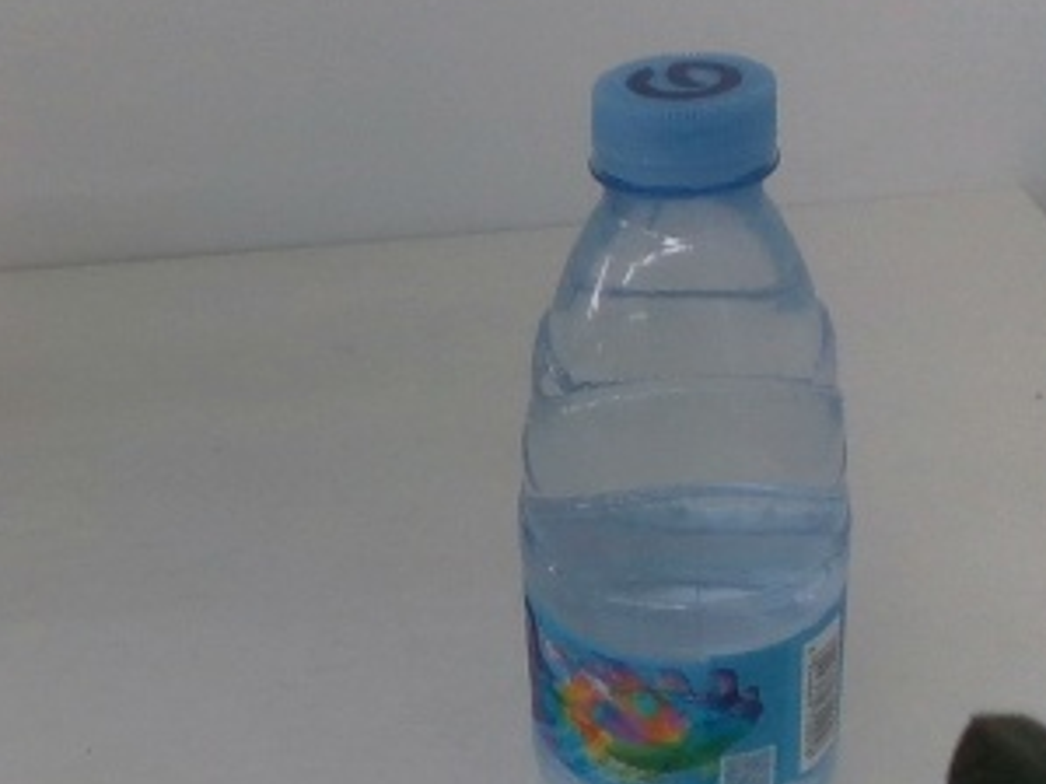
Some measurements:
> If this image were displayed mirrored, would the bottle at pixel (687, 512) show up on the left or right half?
left
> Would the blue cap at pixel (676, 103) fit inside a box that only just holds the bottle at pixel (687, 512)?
yes
